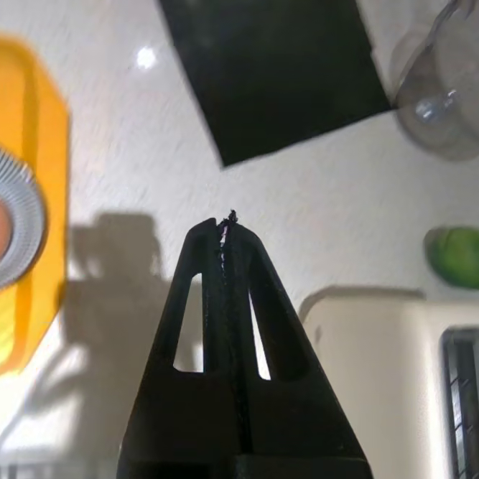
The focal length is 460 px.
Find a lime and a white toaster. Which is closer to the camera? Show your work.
Lime: pixel (464, 256), depth ≈ 47.8 cm
White toaster: pixel (432, 388), depth ≈ 31.4 cm
Compare the depths: 31.4 < 47.8
Answer: white toaster
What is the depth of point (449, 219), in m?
0.522
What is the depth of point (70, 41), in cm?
41.9
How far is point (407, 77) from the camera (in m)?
0.506
